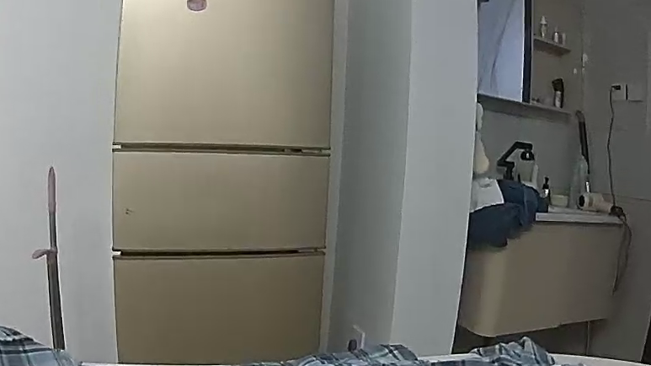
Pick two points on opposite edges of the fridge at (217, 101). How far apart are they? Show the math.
Actual span ≈ 51.6 cm
Edge pixels: (116, 99), (330, 105)
Span in the image = √((330 - 116)² + (105 - 99)²) = 214 px
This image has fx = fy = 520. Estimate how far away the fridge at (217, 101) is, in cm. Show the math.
Depth = focal length × actual span / span in the image = 520 × 51.6 / 214 = 125.4 cm
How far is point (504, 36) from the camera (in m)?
2.04
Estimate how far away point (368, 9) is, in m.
1.61
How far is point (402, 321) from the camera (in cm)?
150.1
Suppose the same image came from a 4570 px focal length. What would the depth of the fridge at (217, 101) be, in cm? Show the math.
Depth = focal length × actual span / span in the image = 4570 × 51.6 / 214 = 1101.9 cm
